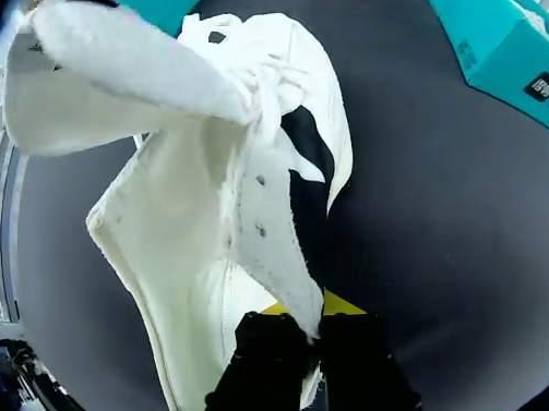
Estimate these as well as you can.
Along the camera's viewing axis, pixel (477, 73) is 16 cm out.
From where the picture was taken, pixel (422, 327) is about 16 cm away.
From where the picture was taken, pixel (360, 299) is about 17 cm away.
